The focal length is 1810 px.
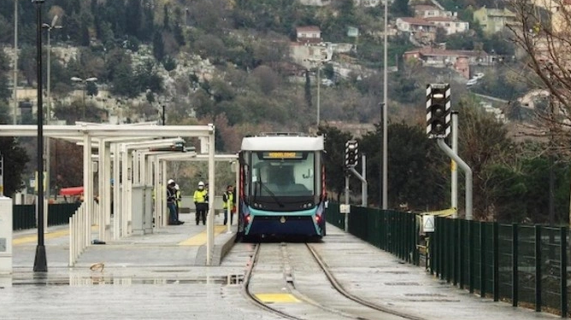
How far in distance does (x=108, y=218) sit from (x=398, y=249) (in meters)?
9.67

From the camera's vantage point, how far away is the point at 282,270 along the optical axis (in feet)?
121

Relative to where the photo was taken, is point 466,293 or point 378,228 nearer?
point 466,293

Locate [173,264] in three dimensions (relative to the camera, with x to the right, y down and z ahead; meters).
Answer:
(-2.41, 2.24, 38.93)

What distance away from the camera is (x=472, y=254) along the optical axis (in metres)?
30.6

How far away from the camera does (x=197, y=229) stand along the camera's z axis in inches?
2613

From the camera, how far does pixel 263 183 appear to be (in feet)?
174

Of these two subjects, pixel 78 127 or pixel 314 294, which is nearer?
pixel 314 294

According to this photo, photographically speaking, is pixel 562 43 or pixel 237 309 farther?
pixel 562 43

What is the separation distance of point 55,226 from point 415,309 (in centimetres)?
5182

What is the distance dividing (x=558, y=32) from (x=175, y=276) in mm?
8764

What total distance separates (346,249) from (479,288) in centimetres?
1908

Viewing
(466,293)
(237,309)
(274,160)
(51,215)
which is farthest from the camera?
(51,215)

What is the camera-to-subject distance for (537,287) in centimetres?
2630

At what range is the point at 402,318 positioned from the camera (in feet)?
80.7

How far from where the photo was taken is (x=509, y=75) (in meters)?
35.5

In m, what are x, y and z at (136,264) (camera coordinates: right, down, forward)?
(-3.17, 2.23, 38.49)

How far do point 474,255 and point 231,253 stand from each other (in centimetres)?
1599

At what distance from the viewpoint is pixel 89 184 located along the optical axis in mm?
44323

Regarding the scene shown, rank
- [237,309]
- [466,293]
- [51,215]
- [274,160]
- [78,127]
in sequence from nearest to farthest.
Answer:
[237,309] < [466,293] < [78,127] < [274,160] < [51,215]

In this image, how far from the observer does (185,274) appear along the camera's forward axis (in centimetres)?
3530

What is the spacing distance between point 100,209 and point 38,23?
955cm

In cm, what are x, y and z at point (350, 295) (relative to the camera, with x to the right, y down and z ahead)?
(106, 220, 2938)
